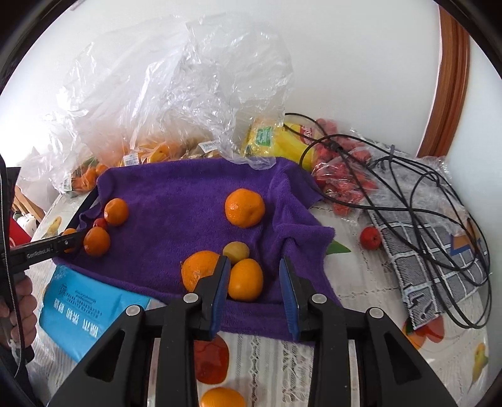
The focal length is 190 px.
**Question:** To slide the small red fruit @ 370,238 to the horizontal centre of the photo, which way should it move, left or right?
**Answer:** left

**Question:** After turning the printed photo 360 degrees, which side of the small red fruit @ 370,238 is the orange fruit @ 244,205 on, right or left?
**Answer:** left

